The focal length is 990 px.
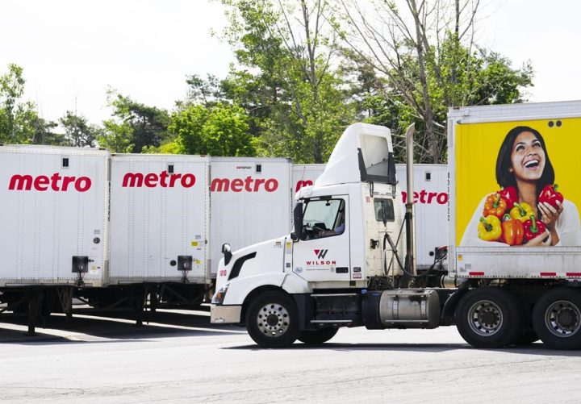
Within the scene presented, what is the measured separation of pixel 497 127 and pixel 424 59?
2328cm

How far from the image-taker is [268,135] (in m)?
58.3

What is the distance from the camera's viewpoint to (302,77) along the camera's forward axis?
50062 mm

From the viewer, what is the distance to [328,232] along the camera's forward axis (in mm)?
17562

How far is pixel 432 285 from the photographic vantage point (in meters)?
24.2

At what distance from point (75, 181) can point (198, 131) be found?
39333 mm

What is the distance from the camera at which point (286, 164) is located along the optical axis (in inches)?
981

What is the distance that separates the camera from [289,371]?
1339cm

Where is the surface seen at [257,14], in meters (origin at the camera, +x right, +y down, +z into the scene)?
(-1.66, -9.28, 49.09)

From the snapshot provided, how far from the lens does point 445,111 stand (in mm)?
39781

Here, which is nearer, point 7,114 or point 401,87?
point 401,87

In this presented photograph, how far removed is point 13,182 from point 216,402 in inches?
498

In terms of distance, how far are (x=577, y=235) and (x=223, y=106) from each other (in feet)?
188

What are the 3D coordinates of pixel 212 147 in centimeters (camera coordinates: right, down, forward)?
(-470, -326, 5981)

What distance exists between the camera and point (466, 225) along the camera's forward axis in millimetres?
16531

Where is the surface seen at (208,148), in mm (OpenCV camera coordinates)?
(-4967, -3230, 60062)

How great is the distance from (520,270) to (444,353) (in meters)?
1.91

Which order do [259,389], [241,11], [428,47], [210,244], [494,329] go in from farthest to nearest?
1. [241,11]
2. [428,47]
3. [210,244]
4. [494,329]
5. [259,389]

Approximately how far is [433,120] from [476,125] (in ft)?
78.0

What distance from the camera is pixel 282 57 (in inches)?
1999

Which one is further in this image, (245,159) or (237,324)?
(245,159)

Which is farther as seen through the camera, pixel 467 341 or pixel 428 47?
pixel 428 47

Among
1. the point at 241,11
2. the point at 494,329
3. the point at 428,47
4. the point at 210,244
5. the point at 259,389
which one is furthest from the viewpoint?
the point at 241,11
